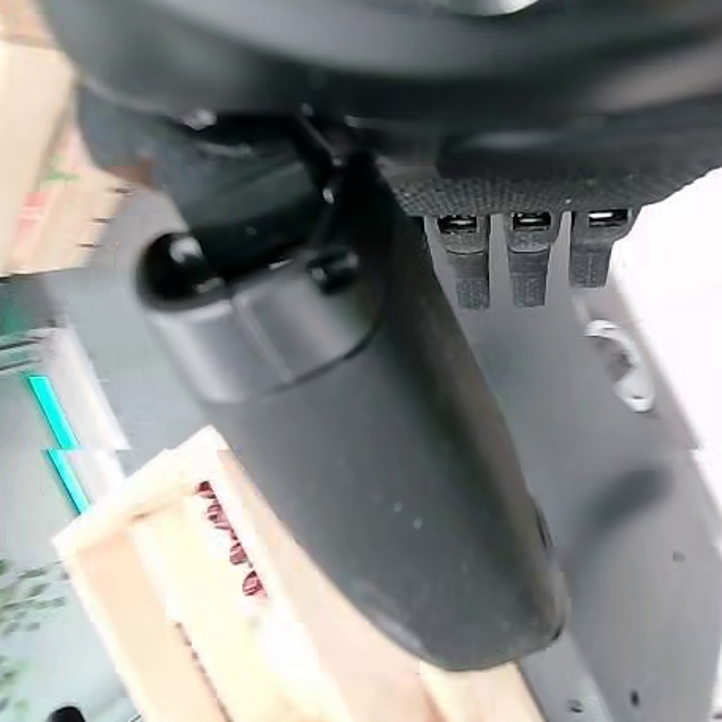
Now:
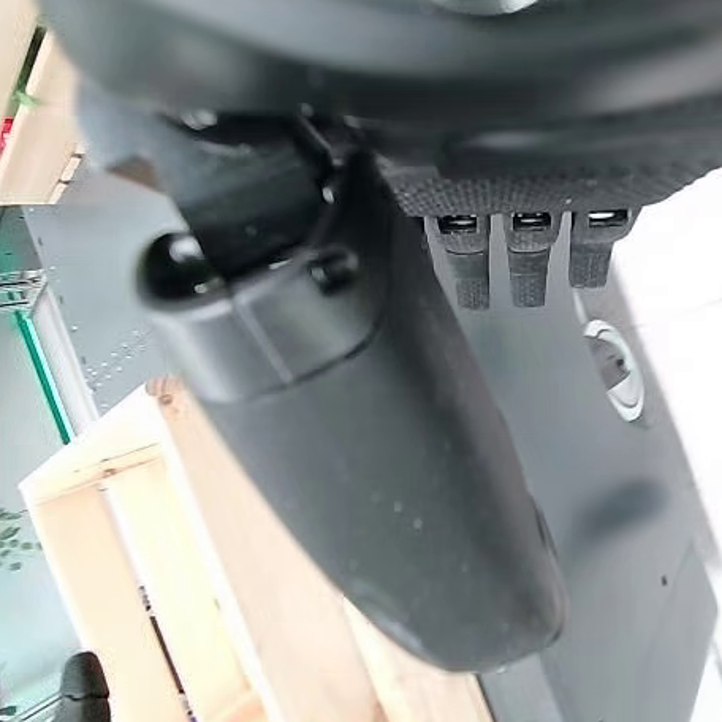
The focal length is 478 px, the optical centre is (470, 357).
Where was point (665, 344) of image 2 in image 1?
[663, 334]
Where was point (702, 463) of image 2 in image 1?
[709, 443]
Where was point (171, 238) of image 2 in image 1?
on the gripper
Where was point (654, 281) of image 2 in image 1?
[647, 275]
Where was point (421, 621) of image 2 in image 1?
on the gripper
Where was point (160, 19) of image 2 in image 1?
on the gripper
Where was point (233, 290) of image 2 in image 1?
on the gripper
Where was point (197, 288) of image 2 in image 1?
on the gripper
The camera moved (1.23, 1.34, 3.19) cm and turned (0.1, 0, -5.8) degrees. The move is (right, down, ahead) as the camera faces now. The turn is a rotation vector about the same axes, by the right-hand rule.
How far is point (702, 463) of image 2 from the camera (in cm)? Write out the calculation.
Same point in image 1: (709, 443)
Lens distortion: small
Corrected for the turn = (709, 443) rotated by (-0.1, 0, 5.8) degrees = (699, 468)
Shift in y = 468 − 463 = 5 px, too small to triangulate
Estimated depth ≈ 63.2 cm
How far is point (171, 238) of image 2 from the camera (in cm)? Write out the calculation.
Same point in image 1: it moves with the camera, so can't triangulate
Estimated depth ≈ 5.6 cm
